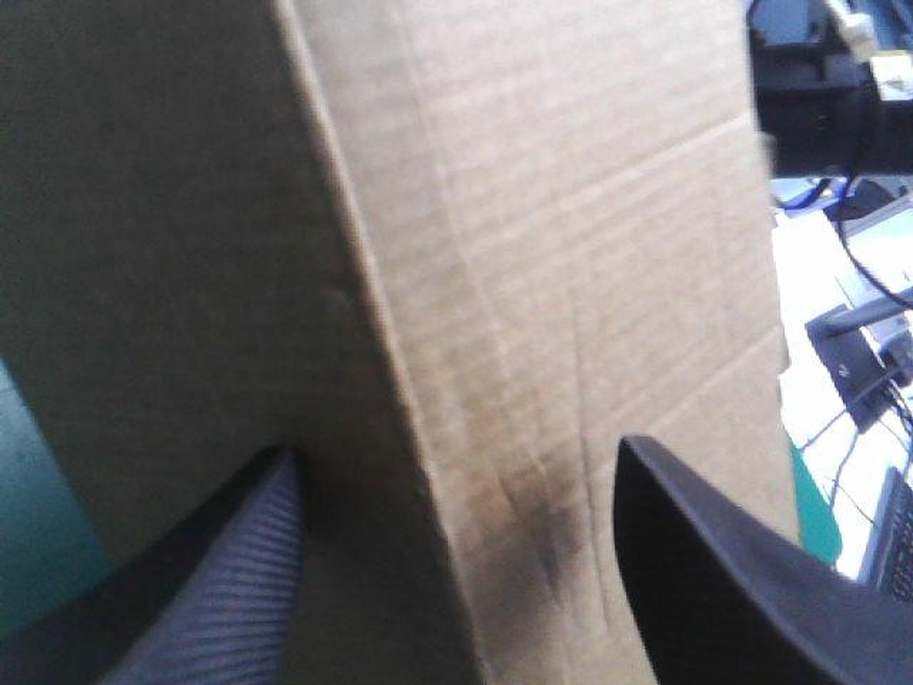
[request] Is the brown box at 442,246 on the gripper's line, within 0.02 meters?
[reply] no
